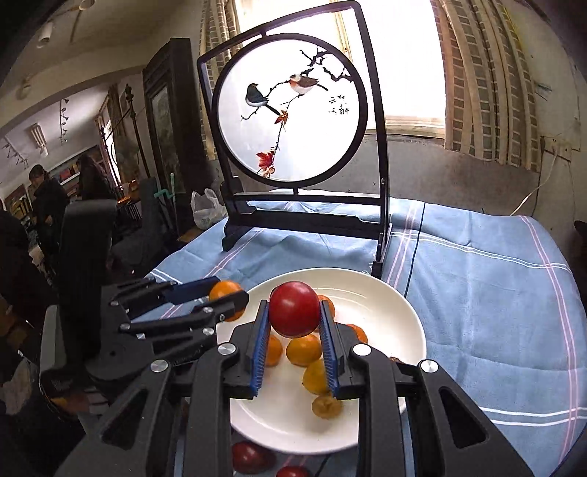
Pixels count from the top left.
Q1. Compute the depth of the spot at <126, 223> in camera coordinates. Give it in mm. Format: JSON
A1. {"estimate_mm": 2890}

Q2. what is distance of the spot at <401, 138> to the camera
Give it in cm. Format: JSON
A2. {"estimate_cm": 82.5}

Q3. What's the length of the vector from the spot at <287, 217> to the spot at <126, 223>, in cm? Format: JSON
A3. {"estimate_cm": 364.5}

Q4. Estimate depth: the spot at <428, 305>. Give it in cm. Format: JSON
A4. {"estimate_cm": 27.6}

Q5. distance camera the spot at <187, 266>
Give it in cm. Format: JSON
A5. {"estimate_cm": 46.1}

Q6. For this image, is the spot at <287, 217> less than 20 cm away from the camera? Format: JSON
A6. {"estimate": false}

